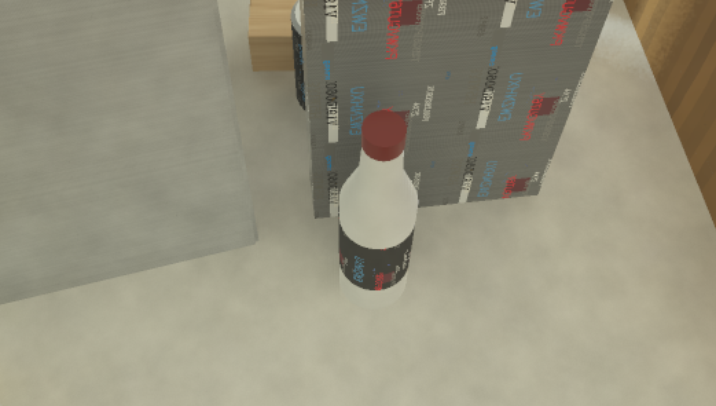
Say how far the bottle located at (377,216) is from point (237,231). 179 millimeters
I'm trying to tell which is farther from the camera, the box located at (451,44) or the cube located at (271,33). The cube
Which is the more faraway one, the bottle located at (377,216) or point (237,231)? Point (237,231)
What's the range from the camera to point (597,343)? 723 millimeters
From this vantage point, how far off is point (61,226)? 656 millimeters
